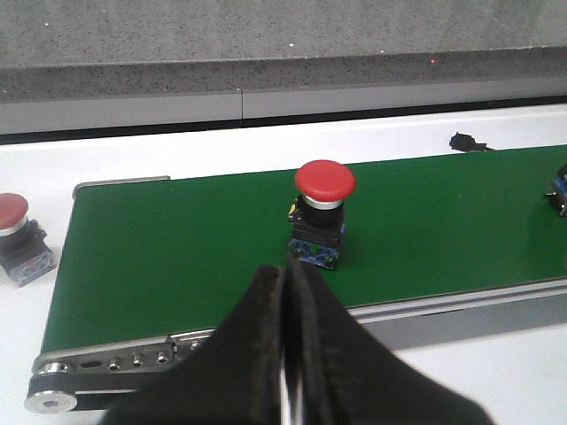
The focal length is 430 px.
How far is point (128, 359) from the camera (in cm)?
27.1
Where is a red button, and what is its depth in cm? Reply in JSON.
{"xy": [325, 181], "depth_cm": 27.8}
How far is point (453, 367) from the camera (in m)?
0.34
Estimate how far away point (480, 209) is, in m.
0.37
